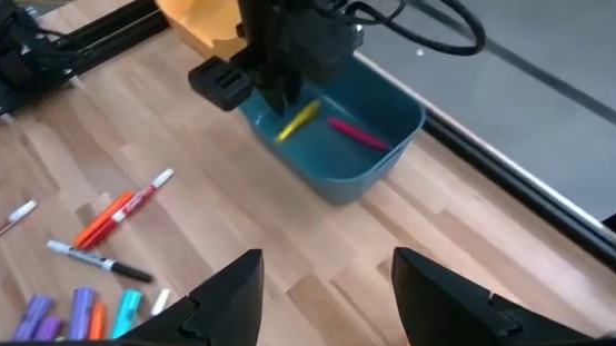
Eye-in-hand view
**Question:** Reading this image like a line of Arabic text, which would you reach first, the yellow marker located at <309, 111> or the blue marker located at <131, 295>?
**Answer:** The yellow marker.

**Question:** To push the blue marker located at <131, 295> off the nearer of the photo's left and right edges, which side of it do I poke, left or right?
**Answer:** Right.

